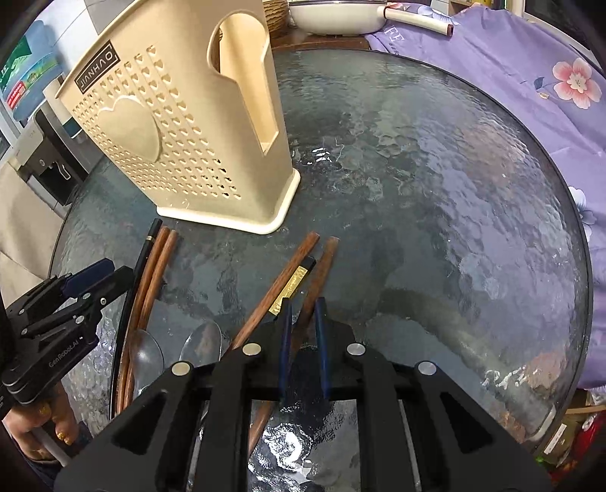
A string stretched from the surface at (284, 206) to the surface at (435, 271) would measure 4.4 in.
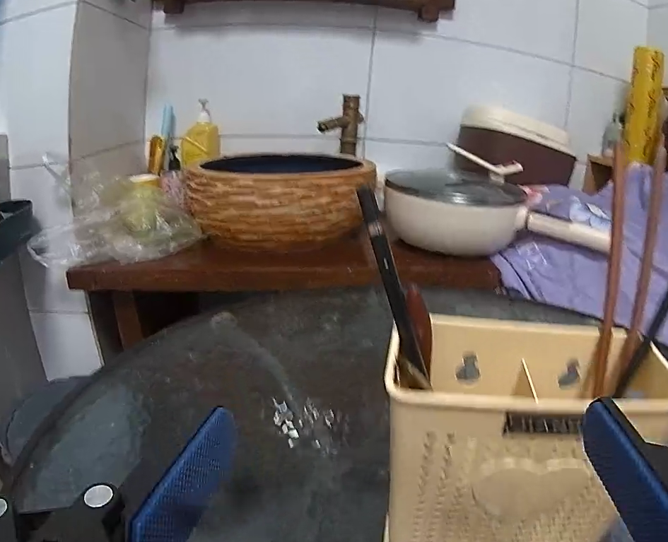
A string stretched from the surface at (317, 316) to the surface at (617, 487) would measure 19.6 in.
